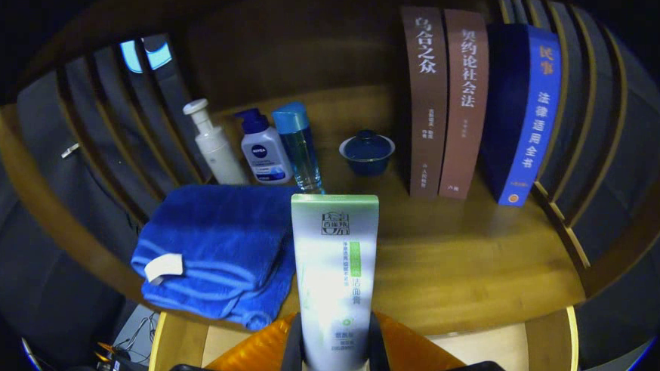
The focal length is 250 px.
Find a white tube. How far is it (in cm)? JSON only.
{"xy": [333, 217], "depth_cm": 10.4}
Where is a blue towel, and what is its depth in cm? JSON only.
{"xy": [219, 224], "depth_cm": 23.4}
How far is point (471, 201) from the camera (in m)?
0.287
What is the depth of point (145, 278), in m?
0.229
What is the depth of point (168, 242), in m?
0.217
